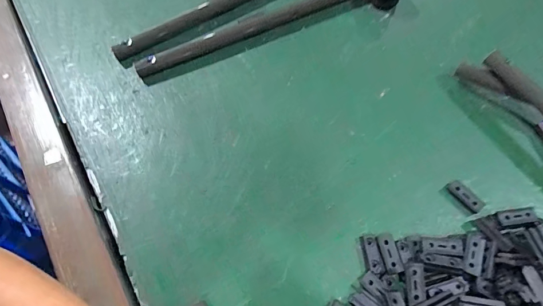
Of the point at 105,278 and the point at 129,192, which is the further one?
the point at 129,192

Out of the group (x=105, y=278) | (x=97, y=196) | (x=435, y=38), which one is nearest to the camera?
(x=105, y=278)

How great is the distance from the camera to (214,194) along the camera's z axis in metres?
0.339

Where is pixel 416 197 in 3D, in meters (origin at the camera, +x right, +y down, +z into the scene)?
(0.145, 0.044, 0.342)

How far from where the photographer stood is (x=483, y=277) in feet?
0.953

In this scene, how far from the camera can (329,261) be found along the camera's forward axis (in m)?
0.313

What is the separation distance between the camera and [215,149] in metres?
0.367

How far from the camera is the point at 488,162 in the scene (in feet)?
1.179

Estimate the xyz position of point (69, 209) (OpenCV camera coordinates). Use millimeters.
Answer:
(-199, 55, 335)

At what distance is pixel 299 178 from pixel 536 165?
9.81 inches

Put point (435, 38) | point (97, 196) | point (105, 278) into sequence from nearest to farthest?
1. point (105, 278)
2. point (97, 196)
3. point (435, 38)

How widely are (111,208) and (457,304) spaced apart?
325 millimetres

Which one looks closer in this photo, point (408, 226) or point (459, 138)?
point (408, 226)

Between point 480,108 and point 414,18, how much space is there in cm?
15.2

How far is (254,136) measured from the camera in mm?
367

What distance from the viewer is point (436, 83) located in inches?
15.85

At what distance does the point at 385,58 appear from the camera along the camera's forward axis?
1.373 feet

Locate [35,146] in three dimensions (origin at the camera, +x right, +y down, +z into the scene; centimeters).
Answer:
(-25.4, -0.6, 36.7)

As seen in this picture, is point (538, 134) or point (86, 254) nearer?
point (86, 254)

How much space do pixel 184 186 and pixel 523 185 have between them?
344mm

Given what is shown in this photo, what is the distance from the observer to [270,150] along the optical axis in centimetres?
35.9

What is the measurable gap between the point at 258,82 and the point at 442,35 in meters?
0.247

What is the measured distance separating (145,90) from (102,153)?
0.299ft
